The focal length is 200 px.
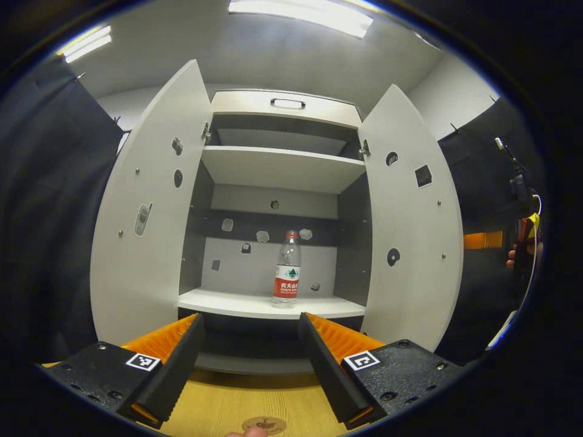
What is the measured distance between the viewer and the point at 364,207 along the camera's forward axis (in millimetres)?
556

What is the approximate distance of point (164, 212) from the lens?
296mm

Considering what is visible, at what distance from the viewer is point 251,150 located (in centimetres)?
48.8

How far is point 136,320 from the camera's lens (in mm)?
187

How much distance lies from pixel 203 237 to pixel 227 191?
220 millimetres

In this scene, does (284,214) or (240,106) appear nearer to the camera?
(240,106)

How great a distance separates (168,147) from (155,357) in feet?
1.156

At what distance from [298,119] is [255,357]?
84.8 cm

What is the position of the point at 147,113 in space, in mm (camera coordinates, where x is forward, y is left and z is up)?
(187, 201, 183)

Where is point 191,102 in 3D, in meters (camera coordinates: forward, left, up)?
(0.323, 0.207, 0.303)

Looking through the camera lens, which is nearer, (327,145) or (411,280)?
(411,280)

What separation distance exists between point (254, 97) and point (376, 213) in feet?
1.788

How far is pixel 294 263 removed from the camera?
1.588 ft

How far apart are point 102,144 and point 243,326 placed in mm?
1238

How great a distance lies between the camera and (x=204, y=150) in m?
0.468

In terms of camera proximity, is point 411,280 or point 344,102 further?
point 344,102

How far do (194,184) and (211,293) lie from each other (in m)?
0.387

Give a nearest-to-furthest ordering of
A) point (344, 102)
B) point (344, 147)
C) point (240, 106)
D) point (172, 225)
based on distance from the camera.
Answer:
point (172, 225) → point (240, 106) → point (344, 102) → point (344, 147)

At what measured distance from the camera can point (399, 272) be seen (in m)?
0.349

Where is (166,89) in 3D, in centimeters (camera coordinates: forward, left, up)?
(21.0, 19.7, 26.0)

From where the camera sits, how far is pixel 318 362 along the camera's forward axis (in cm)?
8.6

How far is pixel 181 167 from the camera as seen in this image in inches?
13.59

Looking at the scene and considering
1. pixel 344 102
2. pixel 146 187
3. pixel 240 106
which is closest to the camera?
pixel 146 187
